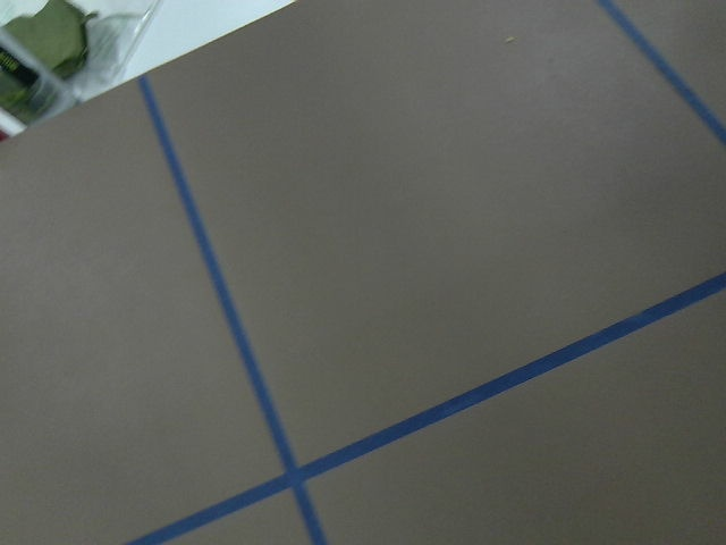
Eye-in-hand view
Looking through the camera, point (624, 354) is about 359 mm away.
The 3D distance between point (268, 412) and point (624, 354) comes to 253 mm.
The camera sees point (42, 300) at a depth of 448 mm.
